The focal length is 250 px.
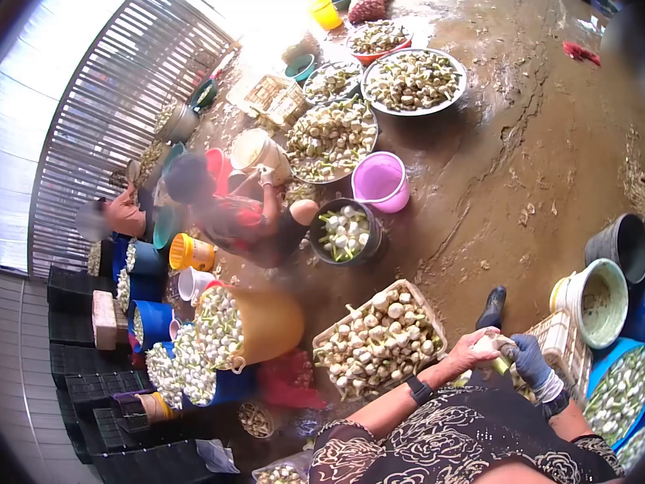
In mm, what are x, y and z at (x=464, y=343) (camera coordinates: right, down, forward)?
(251, 180, 359)

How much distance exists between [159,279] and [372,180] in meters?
2.366

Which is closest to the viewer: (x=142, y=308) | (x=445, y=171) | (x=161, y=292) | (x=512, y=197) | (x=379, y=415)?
(x=379, y=415)

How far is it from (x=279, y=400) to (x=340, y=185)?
1.287m

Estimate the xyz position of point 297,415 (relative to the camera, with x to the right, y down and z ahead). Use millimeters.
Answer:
(-170, 1104, 1287)

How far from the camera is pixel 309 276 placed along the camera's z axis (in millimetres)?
1388

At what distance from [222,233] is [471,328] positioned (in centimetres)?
121.1

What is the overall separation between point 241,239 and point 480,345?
97.1 cm

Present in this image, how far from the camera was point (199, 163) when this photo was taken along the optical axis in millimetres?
903

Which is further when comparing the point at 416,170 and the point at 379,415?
the point at 416,170

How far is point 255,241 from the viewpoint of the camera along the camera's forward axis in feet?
3.668

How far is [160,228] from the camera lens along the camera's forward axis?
2146 mm

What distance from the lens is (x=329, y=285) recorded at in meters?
1.310

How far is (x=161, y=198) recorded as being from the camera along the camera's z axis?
2.134 meters

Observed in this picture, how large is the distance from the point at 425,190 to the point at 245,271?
1286mm

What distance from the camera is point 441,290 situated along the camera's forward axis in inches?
41.67

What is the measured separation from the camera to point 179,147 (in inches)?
92.14

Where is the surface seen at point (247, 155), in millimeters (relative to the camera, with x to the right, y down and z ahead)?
(-492, -565, 1503)

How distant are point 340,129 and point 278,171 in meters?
0.472

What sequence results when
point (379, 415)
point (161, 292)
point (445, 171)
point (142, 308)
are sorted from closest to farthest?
point (379, 415) < point (445, 171) < point (142, 308) < point (161, 292)

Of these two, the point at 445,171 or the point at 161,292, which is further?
the point at 161,292

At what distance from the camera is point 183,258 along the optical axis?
5.173 ft

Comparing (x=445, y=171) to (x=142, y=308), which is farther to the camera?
(x=142, y=308)
